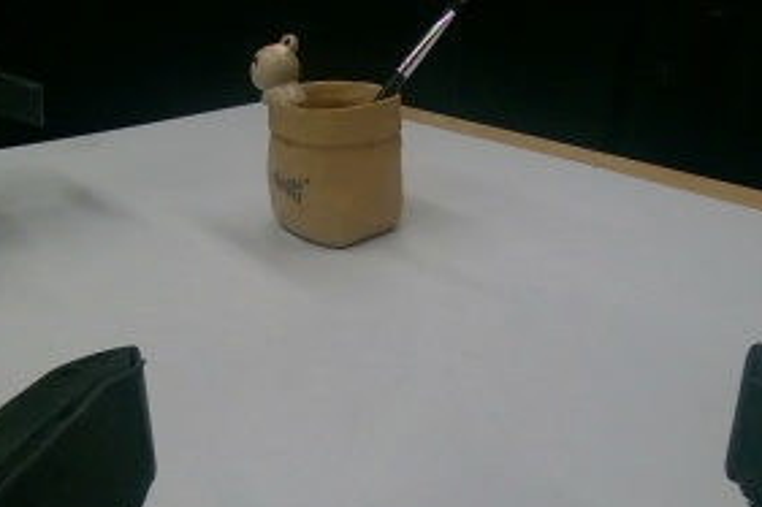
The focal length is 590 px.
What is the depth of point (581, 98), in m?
1.455
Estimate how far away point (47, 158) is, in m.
0.494
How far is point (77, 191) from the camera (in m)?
0.428
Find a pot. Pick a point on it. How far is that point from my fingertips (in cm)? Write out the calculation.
Where the fingertips would meet: pixel (430, 359), depth ≈ 11.2 cm
Pot: pixel (334, 164), depth ≈ 31.4 cm
Ahead = object depth − fingertip depth = 31.4 − 11.2 = 20.2 cm
Right of the fingertips ≈ -3.5 cm
Down from the fingertips ≈ -9.2 cm
Straight-line distance = √(ahead² + right² + down²) = √(20.2² + (-3.5)² + (-9.2)²) = 22.5 cm
